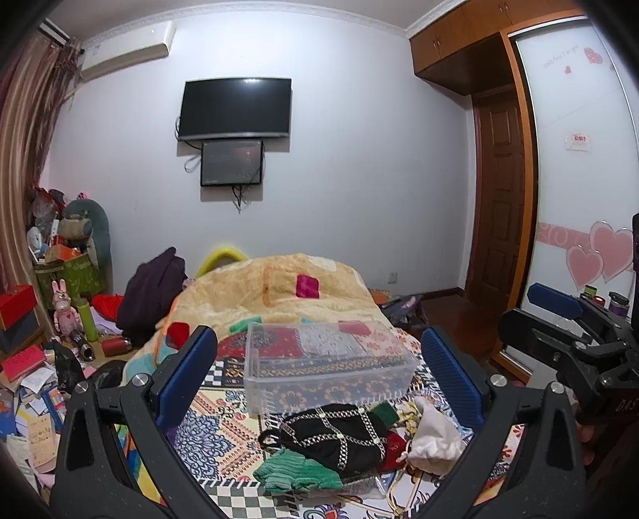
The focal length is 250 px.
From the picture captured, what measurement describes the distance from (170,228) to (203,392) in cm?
144.2

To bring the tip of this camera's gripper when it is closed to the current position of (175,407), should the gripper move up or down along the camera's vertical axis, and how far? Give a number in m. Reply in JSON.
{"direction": "down", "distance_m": 0.019}

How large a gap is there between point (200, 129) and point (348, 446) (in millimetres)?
1655

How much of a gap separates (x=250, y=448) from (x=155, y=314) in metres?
0.67

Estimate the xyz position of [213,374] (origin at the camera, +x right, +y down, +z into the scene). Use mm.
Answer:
(-185, 203, 364)

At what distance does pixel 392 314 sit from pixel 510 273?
44.41 inches

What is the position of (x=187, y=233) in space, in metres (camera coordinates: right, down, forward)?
(-0.884, -0.163, 1.472)

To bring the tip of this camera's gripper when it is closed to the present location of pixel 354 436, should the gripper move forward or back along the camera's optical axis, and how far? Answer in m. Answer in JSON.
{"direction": "forward", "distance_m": 0.084}

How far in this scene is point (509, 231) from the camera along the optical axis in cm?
160.0

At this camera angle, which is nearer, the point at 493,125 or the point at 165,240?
the point at 165,240

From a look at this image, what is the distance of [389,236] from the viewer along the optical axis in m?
1.89

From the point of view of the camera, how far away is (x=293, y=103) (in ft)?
4.75

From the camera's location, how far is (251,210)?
5.121 ft

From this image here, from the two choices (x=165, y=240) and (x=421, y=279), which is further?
(x=421, y=279)

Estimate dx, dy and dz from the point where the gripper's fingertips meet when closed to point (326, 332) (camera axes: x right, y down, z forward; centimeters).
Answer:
(1.3, 11.3, 34.3)

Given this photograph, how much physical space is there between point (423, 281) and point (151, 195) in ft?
7.57

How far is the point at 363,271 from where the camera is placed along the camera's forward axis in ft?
6.24

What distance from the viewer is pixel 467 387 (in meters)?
0.07

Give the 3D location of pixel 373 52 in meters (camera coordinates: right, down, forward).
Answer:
(0.443, -1.714, 1.477)

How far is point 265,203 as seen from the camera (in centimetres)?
157.4

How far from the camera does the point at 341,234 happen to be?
5.821 feet

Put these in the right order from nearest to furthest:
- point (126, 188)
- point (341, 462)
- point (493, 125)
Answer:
point (341, 462)
point (126, 188)
point (493, 125)

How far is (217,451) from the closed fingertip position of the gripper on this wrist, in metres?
0.25

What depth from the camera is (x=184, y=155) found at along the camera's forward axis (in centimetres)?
133.9

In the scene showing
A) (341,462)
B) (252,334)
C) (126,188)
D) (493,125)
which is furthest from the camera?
(493,125)

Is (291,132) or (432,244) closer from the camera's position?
(291,132)

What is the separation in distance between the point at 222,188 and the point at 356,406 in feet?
5.01
